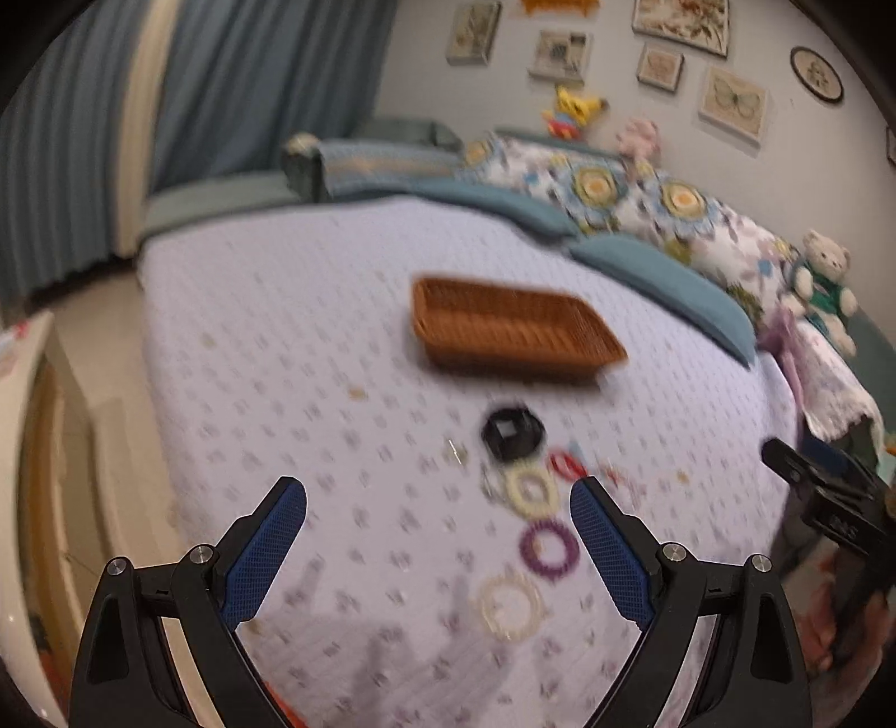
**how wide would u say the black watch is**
6.0 cm

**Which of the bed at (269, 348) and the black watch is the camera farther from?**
The bed

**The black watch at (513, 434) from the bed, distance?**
29.8 cm

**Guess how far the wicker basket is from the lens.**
52.8 cm

